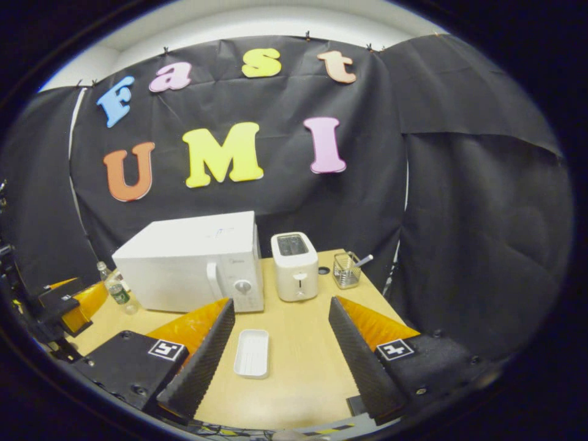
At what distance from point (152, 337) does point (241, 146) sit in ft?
2.790

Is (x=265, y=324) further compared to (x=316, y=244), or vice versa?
(x=316, y=244)

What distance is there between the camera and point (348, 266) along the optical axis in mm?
639

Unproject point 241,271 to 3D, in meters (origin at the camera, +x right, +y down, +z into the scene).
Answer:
(-0.124, 0.137, 0.435)

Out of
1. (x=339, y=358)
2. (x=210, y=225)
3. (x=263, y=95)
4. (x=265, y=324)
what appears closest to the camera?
(x=339, y=358)

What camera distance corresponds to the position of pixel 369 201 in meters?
0.915

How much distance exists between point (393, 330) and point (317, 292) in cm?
52.6

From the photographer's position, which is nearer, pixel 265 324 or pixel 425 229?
pixel 265 324

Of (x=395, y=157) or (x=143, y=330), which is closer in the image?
(x=143, y=330)

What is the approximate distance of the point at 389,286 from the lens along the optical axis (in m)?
1.083

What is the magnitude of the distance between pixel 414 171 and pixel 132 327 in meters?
1.344

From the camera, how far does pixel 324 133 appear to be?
799mm

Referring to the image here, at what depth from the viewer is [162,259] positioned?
1.278 ft

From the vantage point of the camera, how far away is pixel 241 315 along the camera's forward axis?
0.493m

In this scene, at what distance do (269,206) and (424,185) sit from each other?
0.740 metres

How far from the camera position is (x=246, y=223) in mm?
574

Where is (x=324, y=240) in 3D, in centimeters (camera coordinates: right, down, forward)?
(15.4, 11.0, 95.1)

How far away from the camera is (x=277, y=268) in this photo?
20.68 inches

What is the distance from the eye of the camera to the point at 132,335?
0.173 feet

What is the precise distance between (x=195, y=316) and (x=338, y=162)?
877 mm

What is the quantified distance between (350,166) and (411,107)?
20.35 inches

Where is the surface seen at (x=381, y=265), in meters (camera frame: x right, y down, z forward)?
(0.521, 0.293, 1.039)

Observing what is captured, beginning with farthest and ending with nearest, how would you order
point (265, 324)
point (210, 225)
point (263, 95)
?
point (263, 95), point (210, 225), point (265, 324)
